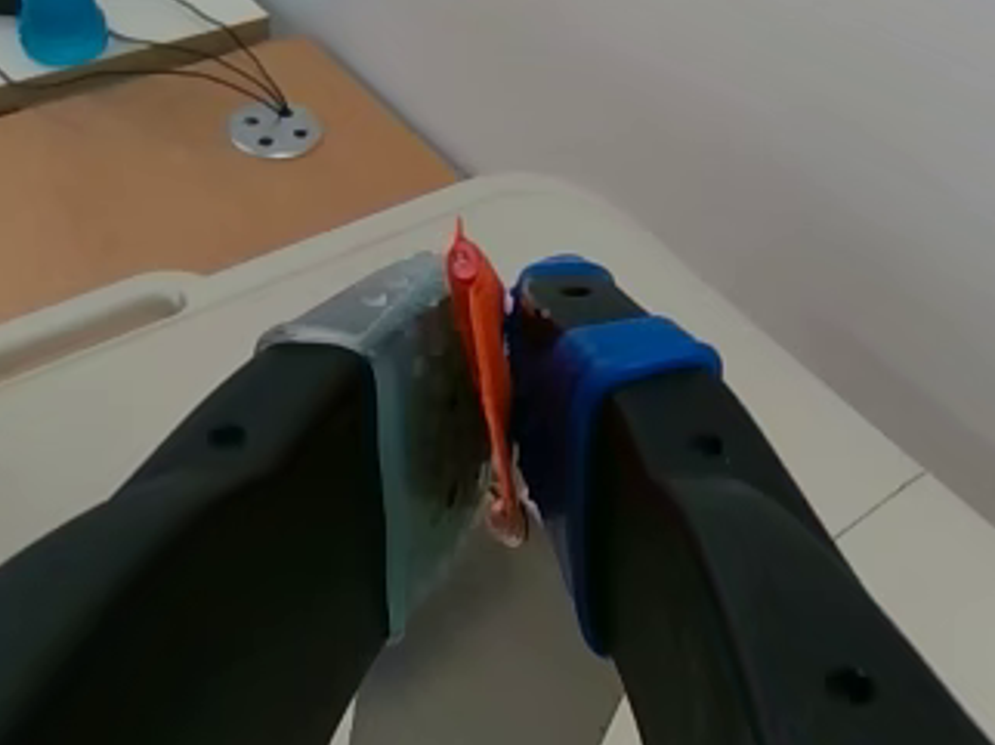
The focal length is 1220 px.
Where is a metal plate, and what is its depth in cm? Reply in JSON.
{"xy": [264, 134], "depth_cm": 97.8}
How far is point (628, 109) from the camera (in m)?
0.81
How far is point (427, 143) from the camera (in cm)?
100.8
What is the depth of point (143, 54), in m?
1.01
